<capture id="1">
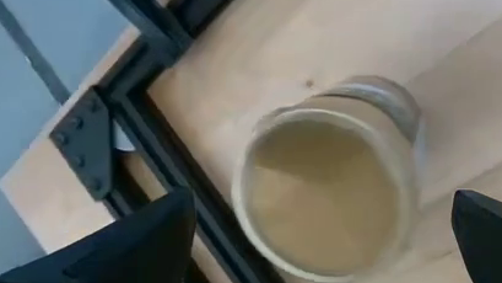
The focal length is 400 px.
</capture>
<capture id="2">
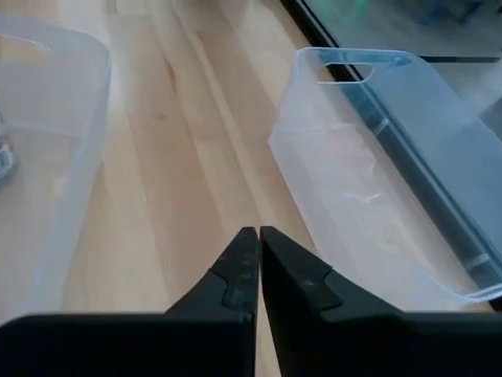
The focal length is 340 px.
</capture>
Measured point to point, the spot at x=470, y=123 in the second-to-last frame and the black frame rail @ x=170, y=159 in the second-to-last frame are 17.8 cm apart.
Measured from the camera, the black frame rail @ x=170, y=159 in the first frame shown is 26.2 cm away.
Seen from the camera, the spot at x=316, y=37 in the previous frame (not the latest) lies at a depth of 21.9 cm.
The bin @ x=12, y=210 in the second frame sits 19.9 cm from the camera.
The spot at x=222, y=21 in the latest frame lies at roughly 40.1 cm from the camera.
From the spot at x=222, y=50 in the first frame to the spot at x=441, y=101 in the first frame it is 13.0 cm.
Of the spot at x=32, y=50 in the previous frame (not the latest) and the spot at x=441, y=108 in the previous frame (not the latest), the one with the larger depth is the spot at x=32, y=50 in the previous frame (not the latest).
